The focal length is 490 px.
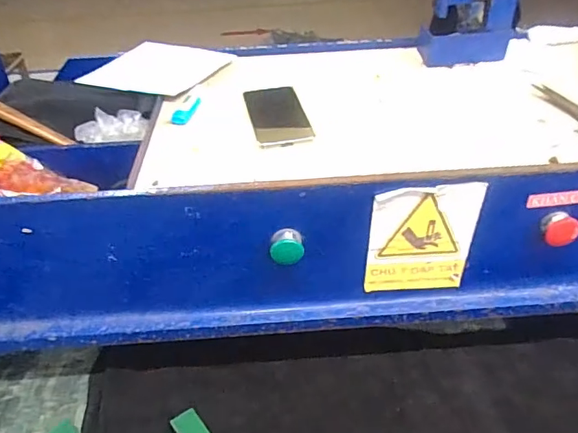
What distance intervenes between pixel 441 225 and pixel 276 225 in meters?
0.20

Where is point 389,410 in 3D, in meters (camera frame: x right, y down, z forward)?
(0.139, 0.268, 0.668)

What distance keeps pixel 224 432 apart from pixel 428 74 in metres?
0.62

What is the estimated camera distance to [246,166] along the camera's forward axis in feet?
1.89

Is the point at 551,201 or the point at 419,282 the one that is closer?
the point at 551,201

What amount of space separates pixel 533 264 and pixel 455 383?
20.2cm

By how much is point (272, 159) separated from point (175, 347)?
1.274ft

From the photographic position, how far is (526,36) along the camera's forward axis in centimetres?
86.5

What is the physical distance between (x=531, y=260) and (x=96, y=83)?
2.287 feet

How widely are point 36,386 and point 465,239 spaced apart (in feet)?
2.10

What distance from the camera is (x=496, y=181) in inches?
21.63

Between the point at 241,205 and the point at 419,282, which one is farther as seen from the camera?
the point at 419,282

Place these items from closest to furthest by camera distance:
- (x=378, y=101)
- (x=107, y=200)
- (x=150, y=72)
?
(x=107, y=200) → (x=378, y=101) → (x=150, y=72)

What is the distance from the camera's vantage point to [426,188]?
548 millimetres

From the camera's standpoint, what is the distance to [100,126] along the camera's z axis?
2.255 feet

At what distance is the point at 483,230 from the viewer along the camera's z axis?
1.948 ft

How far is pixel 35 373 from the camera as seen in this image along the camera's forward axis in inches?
28.98

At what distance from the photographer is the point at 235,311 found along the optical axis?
0.65 m

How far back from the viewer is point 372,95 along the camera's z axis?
2.363ft

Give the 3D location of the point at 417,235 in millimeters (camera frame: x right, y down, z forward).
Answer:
(158, 23, 594)

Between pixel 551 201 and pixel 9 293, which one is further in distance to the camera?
pixel 9 293

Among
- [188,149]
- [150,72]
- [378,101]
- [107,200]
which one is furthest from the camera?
[150,72]

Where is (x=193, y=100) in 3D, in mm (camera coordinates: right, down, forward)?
(-140, -171, 713)
